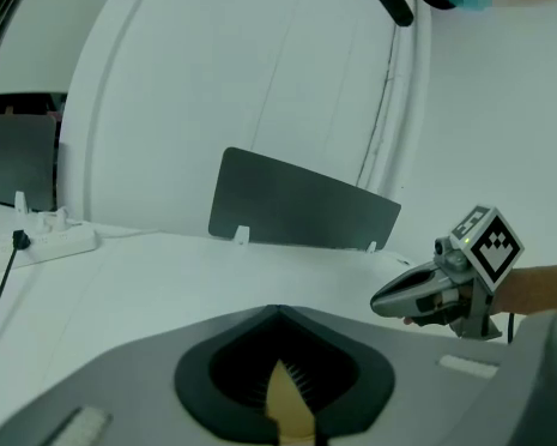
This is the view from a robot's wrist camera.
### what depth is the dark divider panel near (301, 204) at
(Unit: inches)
about 21.2 in

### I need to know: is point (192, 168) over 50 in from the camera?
no

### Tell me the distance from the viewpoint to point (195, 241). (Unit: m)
about 0.449 m

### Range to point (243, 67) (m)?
about 0.431 m

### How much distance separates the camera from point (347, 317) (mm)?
about 336 mm

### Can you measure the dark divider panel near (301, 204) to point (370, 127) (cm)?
about 53.2 cm

